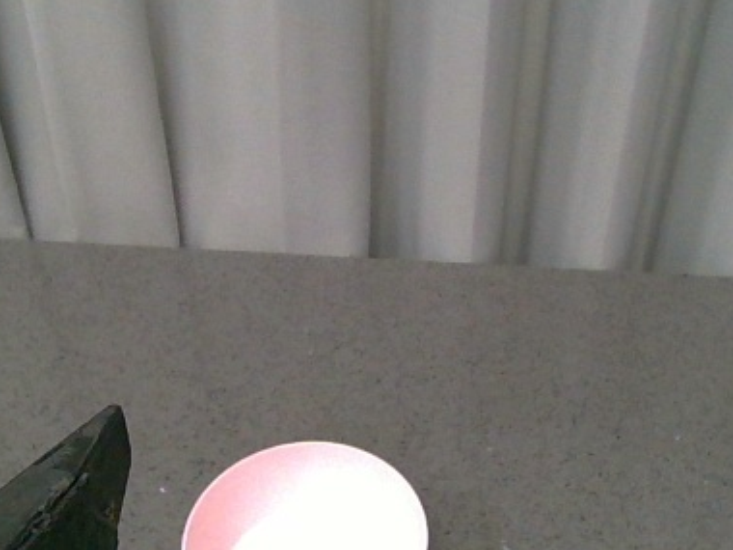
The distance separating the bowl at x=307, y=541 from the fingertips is 0.362 m.
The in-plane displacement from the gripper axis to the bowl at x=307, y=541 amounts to 0.041 m left and 0.287 m down.
